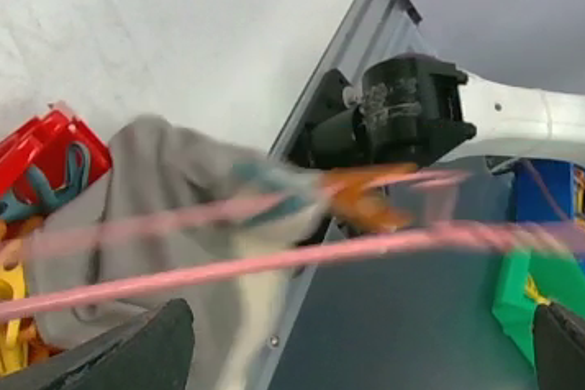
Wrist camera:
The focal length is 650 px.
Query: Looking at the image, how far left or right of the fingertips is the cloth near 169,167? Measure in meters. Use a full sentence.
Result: The side-to-side move that centers the gripper on the cloth near 169,167 is 0.122 meters left.
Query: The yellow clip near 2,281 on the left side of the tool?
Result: yes
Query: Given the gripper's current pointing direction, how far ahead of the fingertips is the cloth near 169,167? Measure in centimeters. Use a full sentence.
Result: Along the gripper's pointing direction, the cloth near 169,167 lies ahead of the fingertips by 18.2 centimeters.
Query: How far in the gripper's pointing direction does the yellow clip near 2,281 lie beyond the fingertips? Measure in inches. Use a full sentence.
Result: The forward offset of the yellow clip near 2,281 from the gripper's fingertips along the gripper's pointing direction is 3.8 inches.
